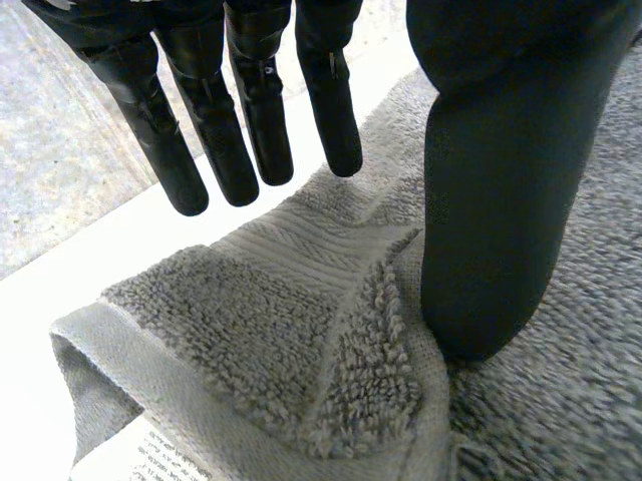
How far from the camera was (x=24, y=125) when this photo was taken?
0.466 metres

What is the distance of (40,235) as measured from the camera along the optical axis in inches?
19.38

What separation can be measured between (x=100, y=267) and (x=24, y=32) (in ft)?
0.951

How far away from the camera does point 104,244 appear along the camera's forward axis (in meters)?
0.467

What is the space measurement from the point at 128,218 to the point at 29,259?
0.132 m

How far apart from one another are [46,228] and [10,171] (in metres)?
0.077

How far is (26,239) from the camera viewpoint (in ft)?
1.589

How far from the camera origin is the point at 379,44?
2.568 ft

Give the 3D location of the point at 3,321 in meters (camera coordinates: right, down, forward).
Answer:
(-0.323, 0.078, 0.395)

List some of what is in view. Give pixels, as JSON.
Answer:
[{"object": "white label", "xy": [172, 456]}, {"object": "towel", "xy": [302, 342]}]

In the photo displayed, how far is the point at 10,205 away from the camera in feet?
1.541

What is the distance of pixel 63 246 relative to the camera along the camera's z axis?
1.627 ft

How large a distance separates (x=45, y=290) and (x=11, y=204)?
13.0cm

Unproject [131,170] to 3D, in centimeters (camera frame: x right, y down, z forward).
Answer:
(-26.5, -10.2, 54.6)

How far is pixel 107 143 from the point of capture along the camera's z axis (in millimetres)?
522

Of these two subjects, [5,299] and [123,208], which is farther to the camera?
[123,208]
